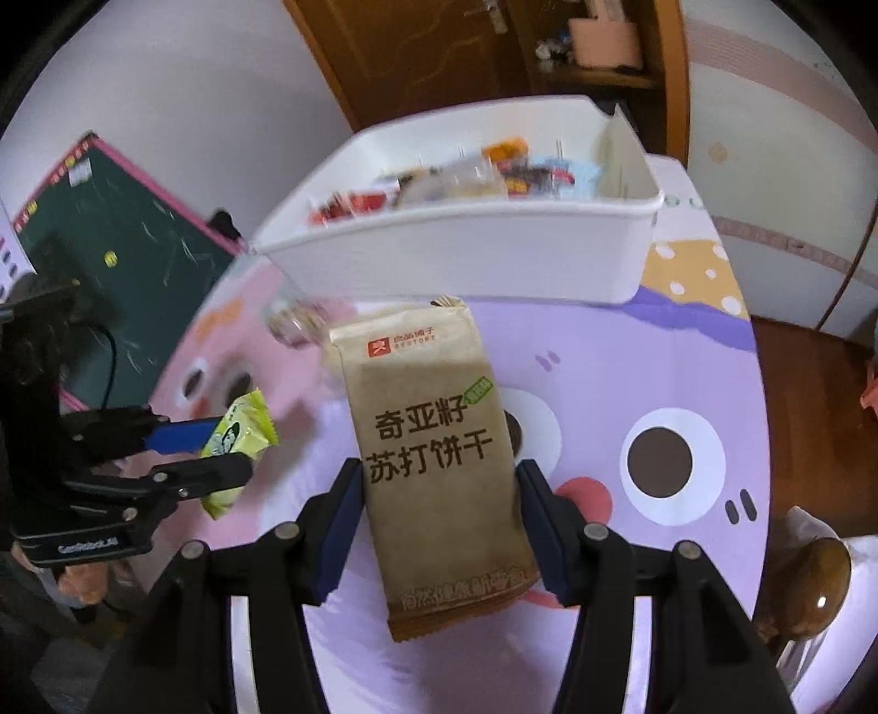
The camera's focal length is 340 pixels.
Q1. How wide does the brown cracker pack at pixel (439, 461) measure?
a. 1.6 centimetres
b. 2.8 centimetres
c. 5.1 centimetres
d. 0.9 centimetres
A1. c

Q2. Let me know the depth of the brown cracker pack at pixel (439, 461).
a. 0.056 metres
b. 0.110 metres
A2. b

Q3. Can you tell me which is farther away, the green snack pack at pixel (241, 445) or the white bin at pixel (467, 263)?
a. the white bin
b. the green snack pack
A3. a

